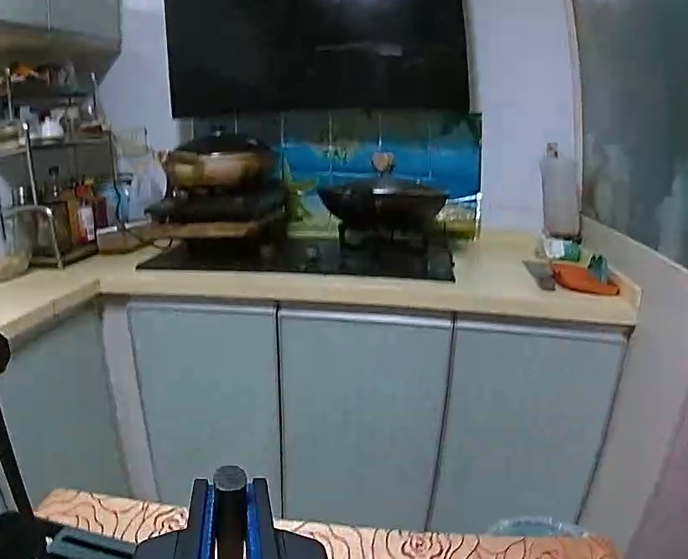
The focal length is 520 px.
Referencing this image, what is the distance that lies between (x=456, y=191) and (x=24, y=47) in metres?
1.30

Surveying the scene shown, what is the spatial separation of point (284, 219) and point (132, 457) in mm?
814

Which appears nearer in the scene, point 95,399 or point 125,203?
point 95,399

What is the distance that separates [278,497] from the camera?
1.20 metres

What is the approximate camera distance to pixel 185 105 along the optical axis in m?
1.43

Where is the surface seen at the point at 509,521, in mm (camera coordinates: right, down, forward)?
(422, 547, 1098)

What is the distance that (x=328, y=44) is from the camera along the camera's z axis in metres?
1.33

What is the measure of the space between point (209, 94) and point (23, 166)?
57.6cm

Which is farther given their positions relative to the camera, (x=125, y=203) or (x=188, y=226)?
(x=125, y=203)

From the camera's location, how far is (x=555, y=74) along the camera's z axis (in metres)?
1.35

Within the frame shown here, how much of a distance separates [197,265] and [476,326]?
63.3 cm

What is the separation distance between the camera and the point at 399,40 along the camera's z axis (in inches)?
51.17

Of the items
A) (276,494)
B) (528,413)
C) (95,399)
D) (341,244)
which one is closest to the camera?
(528,413)

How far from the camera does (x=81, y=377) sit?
42.06 inches

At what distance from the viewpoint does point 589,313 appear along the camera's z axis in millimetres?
956

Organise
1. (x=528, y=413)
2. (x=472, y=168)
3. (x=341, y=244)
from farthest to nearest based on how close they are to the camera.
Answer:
(x=472, y=168) → (x=341, y=244) → (x=528, y=413)

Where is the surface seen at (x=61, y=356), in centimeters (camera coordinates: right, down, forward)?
(-60.5, 15.3, 98.9)

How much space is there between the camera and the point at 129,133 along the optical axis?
158.0 centimetres

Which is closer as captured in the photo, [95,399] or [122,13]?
[95,399]

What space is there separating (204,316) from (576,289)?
0.81 meters

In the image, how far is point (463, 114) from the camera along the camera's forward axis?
56.27 inches

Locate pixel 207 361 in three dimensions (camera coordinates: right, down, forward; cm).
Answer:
(-30.5, 18.2, 112.4)

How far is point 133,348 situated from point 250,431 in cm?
34.3
